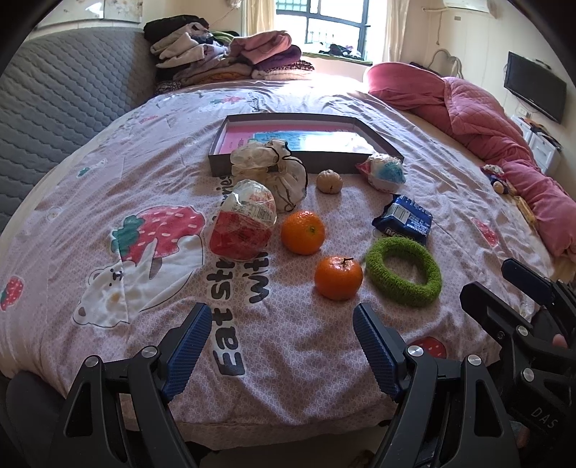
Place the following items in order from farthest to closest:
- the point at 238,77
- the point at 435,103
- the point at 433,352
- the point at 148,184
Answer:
1. the point at 238,77
2. the point at 435,103
3. the point at 148,184
4. the point at 433,352

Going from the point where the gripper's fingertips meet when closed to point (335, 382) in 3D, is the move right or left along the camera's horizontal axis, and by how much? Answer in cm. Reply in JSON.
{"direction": "right", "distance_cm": 3.5}

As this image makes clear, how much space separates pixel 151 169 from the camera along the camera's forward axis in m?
0.303

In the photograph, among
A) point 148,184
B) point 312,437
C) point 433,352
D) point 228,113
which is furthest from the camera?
point 228,113

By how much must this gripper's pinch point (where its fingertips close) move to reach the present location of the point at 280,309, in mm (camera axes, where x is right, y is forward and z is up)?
(-3, 33, -12)

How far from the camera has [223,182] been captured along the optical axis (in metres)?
0.283

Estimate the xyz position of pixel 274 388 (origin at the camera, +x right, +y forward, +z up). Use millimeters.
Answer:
(-7, 128, -96)

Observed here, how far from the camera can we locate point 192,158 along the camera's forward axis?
32.5cm

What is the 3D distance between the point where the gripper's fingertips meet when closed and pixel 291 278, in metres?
0.055

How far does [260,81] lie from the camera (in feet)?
2.562

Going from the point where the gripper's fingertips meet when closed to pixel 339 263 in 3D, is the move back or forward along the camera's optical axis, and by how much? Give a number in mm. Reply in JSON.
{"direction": "forward", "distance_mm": 38}

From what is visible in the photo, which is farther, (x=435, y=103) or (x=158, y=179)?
(x=435, y=103)

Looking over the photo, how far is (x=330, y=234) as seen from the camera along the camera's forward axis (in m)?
0.221

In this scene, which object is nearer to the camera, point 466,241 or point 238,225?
point 238,225

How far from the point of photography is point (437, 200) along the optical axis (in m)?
0.272

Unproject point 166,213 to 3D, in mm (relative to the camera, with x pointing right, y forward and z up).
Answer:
(-133, 225, 38)

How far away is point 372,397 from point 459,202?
329mm

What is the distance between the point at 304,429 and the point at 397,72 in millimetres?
1143

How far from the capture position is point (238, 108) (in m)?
0.524

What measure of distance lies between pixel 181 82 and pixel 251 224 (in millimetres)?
1390

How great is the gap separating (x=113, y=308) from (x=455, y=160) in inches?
27.91

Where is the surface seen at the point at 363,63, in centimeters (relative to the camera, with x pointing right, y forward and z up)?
(105.2, 207.5, 244.5)

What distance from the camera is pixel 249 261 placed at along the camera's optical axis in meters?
0.195

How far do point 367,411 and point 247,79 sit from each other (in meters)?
1.451

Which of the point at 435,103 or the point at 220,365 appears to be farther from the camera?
the point at 435,103

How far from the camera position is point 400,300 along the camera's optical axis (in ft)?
0.528

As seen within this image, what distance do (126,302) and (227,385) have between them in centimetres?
11.6
